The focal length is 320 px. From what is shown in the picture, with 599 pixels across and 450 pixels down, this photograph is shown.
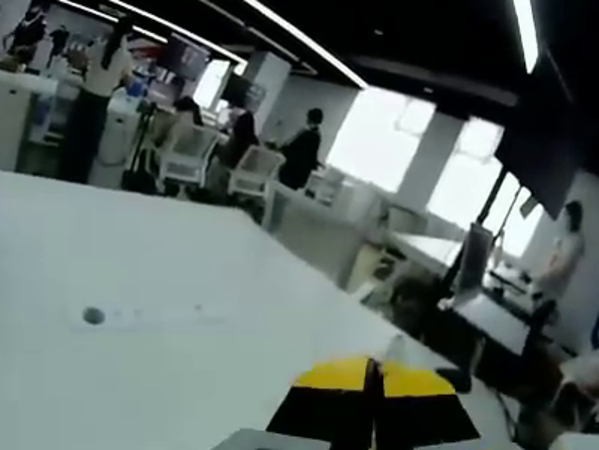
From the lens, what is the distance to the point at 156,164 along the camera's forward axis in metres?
2.62

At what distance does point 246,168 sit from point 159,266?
8.051ft

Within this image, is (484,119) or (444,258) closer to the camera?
(444,258)

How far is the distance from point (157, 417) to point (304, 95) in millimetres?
6366

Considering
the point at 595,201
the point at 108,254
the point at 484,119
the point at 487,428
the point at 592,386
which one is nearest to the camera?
the point at 487,428

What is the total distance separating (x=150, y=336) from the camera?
1.471ft

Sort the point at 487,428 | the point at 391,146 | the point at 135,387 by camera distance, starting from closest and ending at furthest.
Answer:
1. the point at 135,387
2. the point at 487,428
3. the point at 391,146

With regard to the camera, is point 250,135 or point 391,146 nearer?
point 250,135

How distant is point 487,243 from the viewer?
923 mm

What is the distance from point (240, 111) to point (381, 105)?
8.961 ft

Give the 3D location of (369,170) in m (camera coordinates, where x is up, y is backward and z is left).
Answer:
(0.908, -5.131, -1.146)

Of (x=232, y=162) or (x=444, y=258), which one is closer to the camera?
(x=444, y=258)

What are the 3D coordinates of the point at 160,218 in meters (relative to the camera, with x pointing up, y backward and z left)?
(0.015, -0.875, 0.414)

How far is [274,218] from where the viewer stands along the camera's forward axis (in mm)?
1242

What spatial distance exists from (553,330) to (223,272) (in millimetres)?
4271

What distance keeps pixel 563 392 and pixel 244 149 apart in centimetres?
320.6

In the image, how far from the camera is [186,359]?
17.35 inches

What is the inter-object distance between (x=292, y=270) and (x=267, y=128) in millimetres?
5958

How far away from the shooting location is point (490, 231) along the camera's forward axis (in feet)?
3.02

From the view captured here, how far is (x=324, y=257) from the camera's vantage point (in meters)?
1.12

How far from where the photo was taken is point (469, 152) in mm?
4148

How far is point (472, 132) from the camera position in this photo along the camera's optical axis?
4135 millimetres

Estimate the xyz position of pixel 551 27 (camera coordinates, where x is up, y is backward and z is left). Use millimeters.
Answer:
(1665, -1604, -1971)
